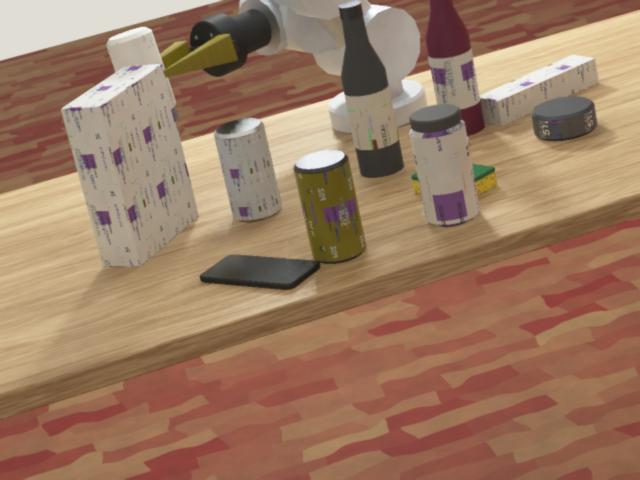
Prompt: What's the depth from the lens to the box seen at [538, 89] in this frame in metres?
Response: 2.4

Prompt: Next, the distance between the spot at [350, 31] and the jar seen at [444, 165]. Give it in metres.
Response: 0.3

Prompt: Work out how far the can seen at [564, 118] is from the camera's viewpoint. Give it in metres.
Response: 2.2

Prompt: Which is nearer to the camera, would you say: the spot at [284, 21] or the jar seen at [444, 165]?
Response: jar seen at [444, 165]

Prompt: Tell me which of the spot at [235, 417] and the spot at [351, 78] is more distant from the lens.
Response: spot at [235, 417]

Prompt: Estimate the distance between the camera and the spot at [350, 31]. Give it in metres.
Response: 2.2

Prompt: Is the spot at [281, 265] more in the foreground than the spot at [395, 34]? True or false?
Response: True.

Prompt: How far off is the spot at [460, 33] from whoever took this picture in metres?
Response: 2.3

